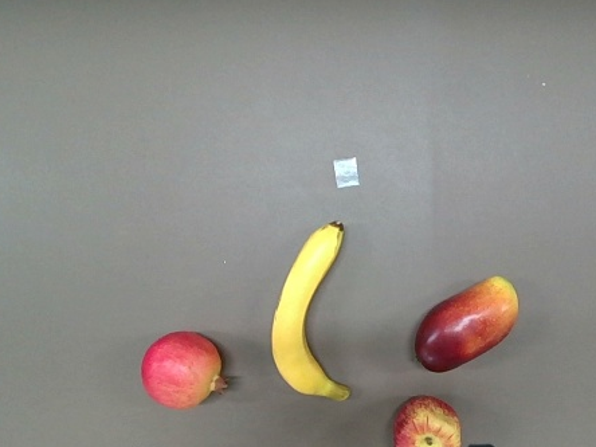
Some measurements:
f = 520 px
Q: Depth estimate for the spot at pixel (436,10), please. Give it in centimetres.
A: 54.9 centimetres
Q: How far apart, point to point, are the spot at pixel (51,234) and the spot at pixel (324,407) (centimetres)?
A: 35.4 centimetres
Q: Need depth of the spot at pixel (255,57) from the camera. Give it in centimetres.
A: 57.1 centimetres
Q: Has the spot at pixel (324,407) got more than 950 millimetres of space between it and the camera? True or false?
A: false
